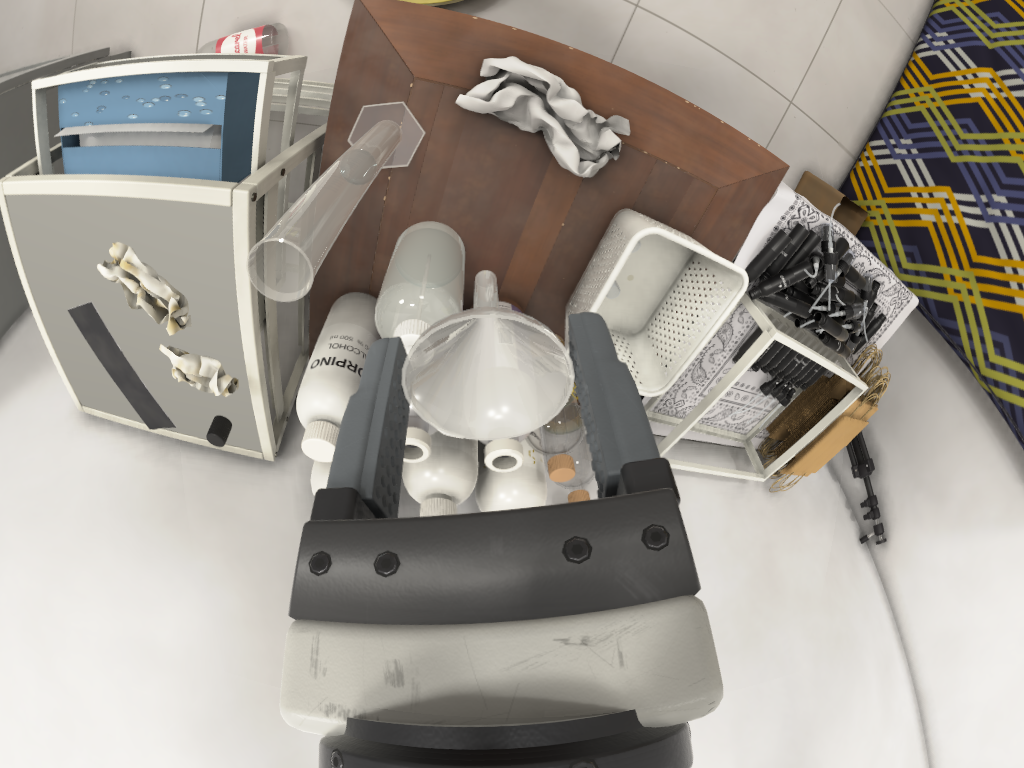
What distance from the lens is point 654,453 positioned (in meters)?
0.09

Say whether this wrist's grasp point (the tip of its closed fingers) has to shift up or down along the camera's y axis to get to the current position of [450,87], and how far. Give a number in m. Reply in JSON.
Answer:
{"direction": "up", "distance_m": 0.244}

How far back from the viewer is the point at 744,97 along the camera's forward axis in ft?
2.11

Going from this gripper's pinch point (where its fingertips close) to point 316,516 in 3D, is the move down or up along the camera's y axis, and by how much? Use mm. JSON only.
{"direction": "down", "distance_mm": 40}

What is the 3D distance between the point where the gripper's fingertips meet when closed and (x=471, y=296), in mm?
350

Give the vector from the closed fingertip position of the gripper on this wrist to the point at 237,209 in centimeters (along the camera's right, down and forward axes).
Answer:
(-18.0, -10.7, 10.2)

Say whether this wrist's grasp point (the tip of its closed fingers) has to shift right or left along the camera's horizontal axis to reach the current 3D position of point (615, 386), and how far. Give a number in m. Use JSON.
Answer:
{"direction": "right", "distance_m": 0.032}

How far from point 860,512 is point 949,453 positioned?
0.885 feet

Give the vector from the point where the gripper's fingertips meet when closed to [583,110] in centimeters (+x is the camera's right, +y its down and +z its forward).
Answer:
(6.7, -21.3, 16.8)

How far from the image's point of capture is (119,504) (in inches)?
12.83

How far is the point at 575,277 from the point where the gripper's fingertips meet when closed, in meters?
0.35

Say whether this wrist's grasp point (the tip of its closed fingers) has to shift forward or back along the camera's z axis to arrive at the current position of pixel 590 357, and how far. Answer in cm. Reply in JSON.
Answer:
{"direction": "back", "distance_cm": 2.1}

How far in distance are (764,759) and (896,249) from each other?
965mm

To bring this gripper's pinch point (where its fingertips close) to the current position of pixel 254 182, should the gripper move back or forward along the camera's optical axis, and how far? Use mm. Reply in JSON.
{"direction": "forward", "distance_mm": 106}

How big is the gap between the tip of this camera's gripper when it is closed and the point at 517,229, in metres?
0.32

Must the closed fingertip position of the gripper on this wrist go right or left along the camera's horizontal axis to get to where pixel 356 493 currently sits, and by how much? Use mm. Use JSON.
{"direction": "left", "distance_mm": 26}

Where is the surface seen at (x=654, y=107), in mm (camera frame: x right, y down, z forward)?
(132, -256, 321)

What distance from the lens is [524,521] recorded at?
68 millimetres

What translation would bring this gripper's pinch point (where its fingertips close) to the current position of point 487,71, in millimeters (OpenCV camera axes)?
(-12, -241, 150)

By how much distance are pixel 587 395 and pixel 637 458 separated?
0.076 feet
